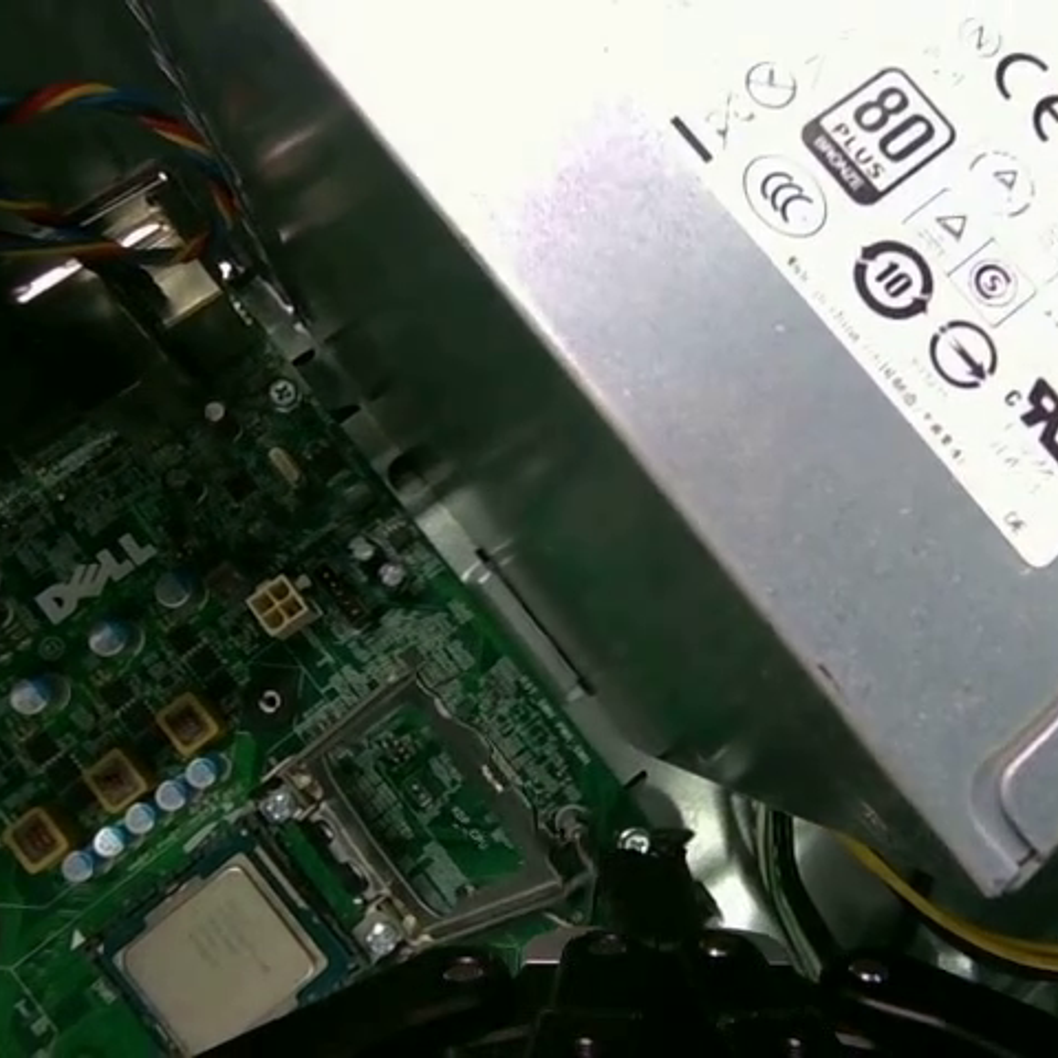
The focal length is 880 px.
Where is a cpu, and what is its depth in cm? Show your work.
Pixel: (219, 951)
Opposite edges: (153, 1011), (287, 911)
Apparent size = sqrt((287 - 153)^2 + (1011 - 911)^2) = 167 px
Physical size: about 3.3 cm
Depth = focal length * physical size / apparent size = 880 * 3.3 / 167 = 17.4 cm
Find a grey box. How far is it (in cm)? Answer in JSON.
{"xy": [816, 375], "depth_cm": 6.8}
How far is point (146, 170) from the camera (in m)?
0.165
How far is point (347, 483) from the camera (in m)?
0.203
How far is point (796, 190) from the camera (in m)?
0.071
